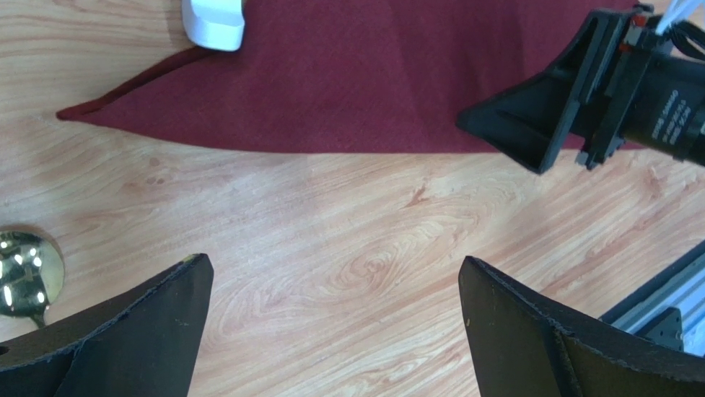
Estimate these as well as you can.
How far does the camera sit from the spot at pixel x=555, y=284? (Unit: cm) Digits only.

46.9

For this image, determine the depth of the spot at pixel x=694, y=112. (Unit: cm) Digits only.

27.1

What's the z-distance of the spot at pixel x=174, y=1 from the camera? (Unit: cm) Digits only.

26.5

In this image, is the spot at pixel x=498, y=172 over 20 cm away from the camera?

Yes.

